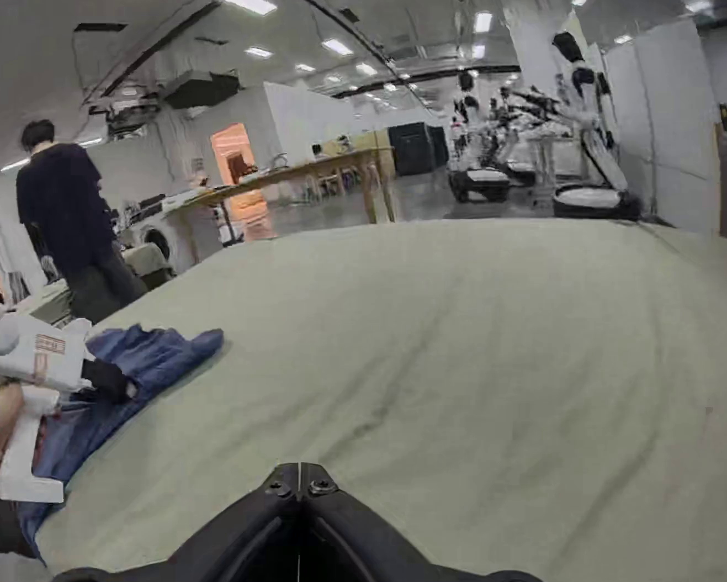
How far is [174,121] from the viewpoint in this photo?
20.277ft

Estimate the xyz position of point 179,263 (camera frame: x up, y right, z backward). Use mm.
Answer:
(286, -1607, -2452)

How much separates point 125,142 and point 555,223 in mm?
8503

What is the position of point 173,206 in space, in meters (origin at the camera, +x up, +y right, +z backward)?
(0.753, -1.516, -2.210)

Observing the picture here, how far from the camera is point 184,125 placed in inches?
253.22

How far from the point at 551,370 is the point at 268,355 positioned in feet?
1.163

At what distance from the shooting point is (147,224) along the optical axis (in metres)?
2.333

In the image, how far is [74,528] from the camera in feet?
0.478

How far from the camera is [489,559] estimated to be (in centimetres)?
14.1

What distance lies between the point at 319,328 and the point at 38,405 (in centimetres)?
38.6

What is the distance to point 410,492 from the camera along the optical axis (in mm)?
199

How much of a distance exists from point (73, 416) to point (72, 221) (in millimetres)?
1452

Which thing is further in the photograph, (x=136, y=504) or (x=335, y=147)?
(x=335, y=147)

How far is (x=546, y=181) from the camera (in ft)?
12.808

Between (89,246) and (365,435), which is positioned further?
(89,246)

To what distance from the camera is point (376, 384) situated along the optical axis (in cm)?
32.2

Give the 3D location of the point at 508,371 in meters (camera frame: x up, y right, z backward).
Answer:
(-0.079, 0.157, -0.307)

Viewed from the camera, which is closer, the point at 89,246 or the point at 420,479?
the point at 420,479

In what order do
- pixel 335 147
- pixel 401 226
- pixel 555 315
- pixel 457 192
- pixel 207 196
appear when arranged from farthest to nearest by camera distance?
pixel 335 147 > pixel 457 192 > pixel 207 196 > pixel 401 226 > pixel 555 315

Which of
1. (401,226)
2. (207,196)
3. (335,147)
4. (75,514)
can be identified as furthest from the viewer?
(335,147)

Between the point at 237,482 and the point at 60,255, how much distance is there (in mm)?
1712

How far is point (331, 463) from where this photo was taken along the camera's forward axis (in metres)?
0.232

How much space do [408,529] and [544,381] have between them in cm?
20.1
